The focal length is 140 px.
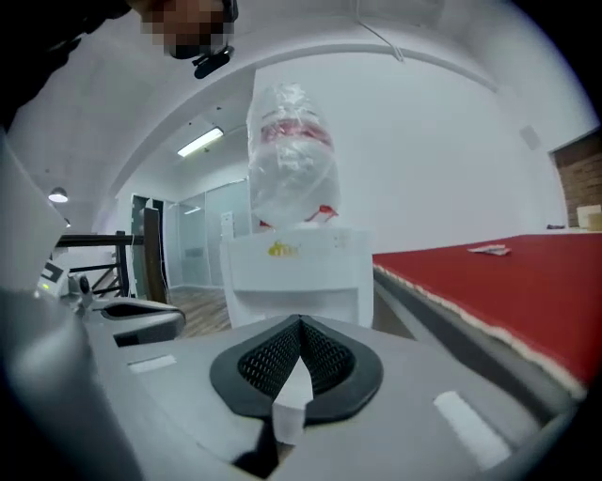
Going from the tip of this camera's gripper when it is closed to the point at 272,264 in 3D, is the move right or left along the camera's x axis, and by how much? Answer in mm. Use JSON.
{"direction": "left", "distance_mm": 43}

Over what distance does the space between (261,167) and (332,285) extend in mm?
284

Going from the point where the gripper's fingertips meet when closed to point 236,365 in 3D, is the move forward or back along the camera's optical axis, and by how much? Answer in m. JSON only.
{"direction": "back", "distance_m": 0.059}

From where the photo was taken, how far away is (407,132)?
464 millimetres

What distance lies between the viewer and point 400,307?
0.605 ft

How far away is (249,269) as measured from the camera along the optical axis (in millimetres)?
250

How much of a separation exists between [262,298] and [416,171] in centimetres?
72.5

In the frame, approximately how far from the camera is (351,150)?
52.4cm

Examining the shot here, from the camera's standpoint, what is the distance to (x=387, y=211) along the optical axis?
19.89 inches

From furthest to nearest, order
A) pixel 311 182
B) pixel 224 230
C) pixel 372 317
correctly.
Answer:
pixel 224 230, pixel 311 182, pixel 372 317

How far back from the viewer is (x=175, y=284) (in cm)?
301.8

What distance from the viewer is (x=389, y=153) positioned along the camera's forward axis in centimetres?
49.0

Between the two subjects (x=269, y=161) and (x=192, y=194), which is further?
(x=192, y=194)

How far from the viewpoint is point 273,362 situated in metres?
0.071

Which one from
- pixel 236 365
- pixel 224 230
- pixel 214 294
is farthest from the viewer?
pixel 224 230

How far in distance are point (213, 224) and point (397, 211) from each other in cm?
343.9

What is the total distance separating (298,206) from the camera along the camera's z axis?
0.910 feet

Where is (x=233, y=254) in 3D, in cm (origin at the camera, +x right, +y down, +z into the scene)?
(-13.0, 2.5, 25.8)

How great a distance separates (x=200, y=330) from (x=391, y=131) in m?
2.206

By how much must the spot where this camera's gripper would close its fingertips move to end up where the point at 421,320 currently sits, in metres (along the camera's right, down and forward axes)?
(0.148, 0.041, 0.017)

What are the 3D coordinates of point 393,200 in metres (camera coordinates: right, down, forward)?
(0.367, -0.161, 0.497)

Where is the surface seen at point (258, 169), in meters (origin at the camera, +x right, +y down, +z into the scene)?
(-0.100, -0.165, 0.299)

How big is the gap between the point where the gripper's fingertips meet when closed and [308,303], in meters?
0.169

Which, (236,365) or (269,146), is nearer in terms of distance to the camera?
(236,365)

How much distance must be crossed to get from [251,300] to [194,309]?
2290 mm

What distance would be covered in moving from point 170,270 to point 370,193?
456.9 cm

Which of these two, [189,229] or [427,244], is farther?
[189,229]
